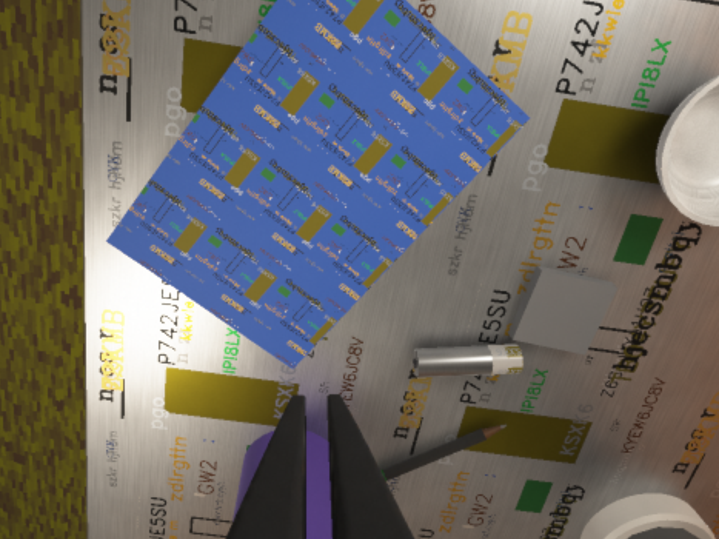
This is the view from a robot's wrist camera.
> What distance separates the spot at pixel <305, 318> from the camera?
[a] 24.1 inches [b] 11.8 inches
[b] 11.8 inches
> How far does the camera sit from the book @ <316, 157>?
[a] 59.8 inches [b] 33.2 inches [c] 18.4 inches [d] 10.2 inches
[d] 10.2 inches
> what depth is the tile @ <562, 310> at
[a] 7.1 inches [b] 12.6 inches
[b] 12.6 inches
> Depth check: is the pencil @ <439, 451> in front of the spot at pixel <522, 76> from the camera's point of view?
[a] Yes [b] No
[b] No
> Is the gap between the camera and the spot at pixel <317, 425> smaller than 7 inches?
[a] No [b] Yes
[a] No
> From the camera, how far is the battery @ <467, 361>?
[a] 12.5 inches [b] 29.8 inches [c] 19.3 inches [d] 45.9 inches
[a] 12.5 inches
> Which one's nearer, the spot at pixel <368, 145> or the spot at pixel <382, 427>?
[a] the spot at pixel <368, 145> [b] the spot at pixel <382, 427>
[a] the spot at pixel <368, 145>
